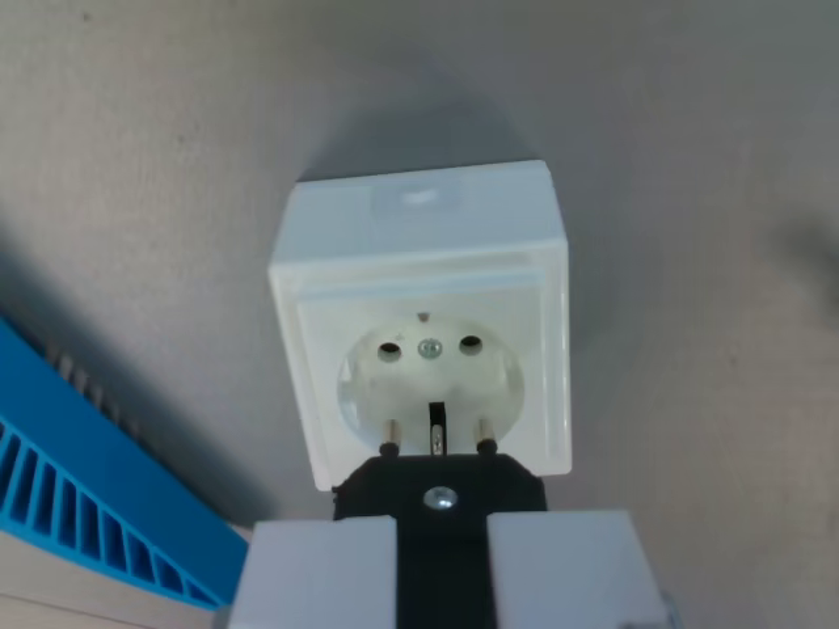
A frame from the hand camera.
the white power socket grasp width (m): 0.06
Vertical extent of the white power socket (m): 0.05
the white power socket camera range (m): 0.16
